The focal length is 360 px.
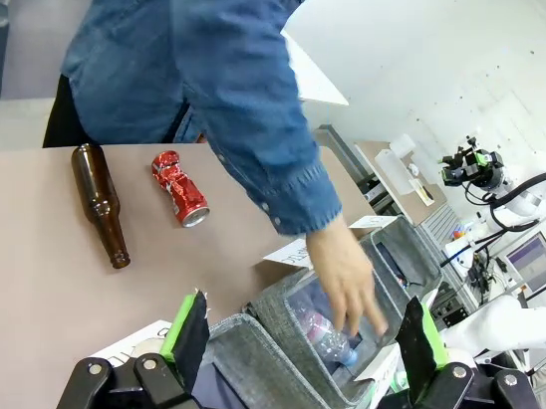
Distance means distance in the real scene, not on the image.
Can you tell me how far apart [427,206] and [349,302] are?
1.98 m

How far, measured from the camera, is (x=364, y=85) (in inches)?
141.36

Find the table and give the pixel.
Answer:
(29, 273)

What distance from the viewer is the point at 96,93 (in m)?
0.59

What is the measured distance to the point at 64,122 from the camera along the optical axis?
66.0 centimetres

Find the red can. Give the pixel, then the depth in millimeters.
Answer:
(180,186), 591 millimeters

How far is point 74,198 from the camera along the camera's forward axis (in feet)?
1.58

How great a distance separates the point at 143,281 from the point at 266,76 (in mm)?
323

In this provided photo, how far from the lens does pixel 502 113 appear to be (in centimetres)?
283.5

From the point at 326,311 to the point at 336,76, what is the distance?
2869mm

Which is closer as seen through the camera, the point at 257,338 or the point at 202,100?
the point at 202,100

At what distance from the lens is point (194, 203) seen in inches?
22.99

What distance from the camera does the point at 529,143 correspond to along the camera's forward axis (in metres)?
2.70

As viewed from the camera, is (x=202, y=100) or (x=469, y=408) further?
(x=202, y=100)

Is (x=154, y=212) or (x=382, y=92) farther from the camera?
(x=382, y=92)

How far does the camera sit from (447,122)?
320.3 cm

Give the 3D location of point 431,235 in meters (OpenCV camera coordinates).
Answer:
(0.919, 0.173, 1.950)

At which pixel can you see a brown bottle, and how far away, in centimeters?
[100, 208], 45.9 centimeters

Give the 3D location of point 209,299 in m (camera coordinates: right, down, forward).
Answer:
(-0.098, 0.146, 0.541)

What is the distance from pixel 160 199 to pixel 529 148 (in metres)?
3.34
